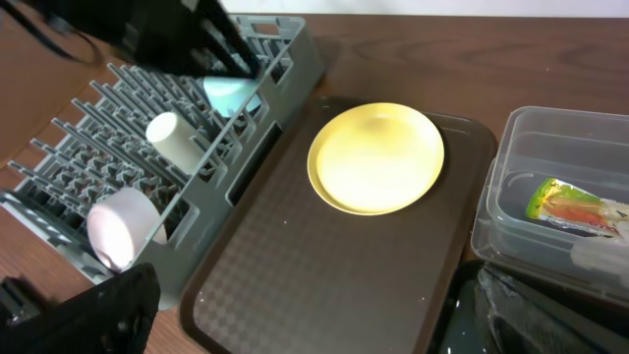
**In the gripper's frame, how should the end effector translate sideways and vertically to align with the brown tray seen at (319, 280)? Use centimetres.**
right 0.8 centimeters, then down 20.5 centimeters

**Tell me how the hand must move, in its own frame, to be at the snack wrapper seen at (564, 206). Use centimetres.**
right 26.0 centimeters, then down 9.3 centimeters, then forward 21.3 centimeters

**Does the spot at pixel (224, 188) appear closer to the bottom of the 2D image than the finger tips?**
no

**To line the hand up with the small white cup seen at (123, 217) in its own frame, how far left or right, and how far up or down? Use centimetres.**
left 23.8 centimeters, then down 14.2 centimeters

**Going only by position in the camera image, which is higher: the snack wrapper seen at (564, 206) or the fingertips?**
the snack wrapper seen at (564, 206)

